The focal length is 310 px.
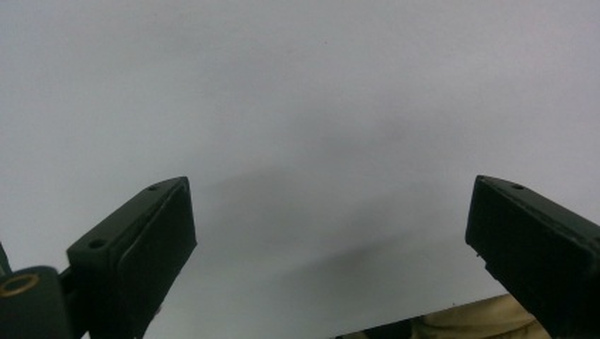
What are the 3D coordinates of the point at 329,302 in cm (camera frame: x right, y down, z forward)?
(1.5, 6.9, 15.9)

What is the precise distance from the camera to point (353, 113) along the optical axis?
139mm

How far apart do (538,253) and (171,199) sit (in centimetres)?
8.9

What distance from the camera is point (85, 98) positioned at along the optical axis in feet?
0.422

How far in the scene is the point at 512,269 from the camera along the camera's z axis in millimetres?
78

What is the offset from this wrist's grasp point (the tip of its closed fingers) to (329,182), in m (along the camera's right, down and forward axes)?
(0.004, -0.001, 0.031)

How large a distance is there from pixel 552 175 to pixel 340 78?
11.8cm

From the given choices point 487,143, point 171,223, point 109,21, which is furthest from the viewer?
point 487,143

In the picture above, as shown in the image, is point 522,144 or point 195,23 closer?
point 195,23

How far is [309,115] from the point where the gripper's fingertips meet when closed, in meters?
0.040

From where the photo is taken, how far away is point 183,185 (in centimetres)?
8.7

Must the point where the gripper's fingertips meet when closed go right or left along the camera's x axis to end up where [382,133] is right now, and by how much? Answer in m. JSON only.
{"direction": "right", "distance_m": 0.028}

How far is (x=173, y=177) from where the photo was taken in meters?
0.139

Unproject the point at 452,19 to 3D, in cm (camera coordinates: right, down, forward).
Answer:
(6.6, -6.6, 13.3)

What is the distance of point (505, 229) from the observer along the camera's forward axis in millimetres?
79

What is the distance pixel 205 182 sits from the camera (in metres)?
0.140

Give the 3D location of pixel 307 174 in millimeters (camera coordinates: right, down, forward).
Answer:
(3, 2, 143)

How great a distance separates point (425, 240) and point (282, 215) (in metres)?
0.074

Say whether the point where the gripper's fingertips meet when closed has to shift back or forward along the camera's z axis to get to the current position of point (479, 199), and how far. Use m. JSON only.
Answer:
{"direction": "back", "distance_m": 0.024}

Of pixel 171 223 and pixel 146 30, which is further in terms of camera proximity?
pixel 146 30

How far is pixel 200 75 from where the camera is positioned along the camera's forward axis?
5.12 inches

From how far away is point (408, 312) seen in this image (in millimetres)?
164

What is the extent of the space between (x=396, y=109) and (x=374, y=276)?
8.4cm

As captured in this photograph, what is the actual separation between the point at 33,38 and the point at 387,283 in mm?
192

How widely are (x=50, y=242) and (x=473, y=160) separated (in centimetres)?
20.3

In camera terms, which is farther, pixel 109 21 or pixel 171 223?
pixel 109 21

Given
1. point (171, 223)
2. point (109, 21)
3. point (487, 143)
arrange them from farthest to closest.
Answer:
point (487, 143), point (109, 21), point (171, 223)
